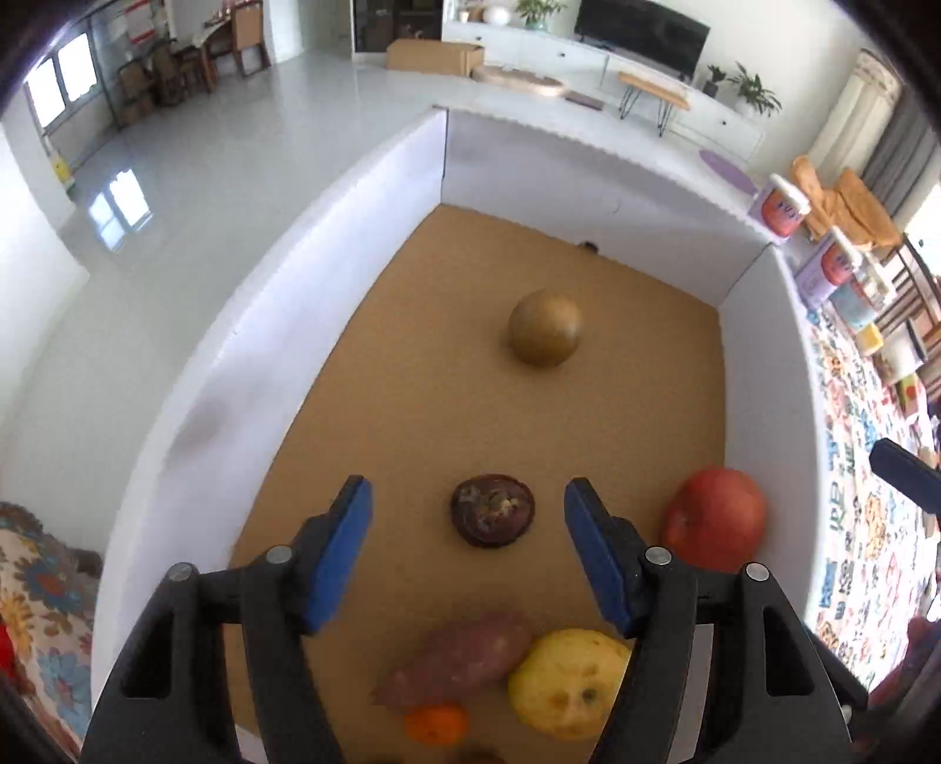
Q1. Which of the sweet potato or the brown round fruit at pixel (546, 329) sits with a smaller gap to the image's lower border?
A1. The sweet potato.

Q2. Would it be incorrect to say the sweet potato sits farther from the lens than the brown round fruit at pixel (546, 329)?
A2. Yes.

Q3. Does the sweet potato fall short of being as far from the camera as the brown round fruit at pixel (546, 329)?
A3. Yes.

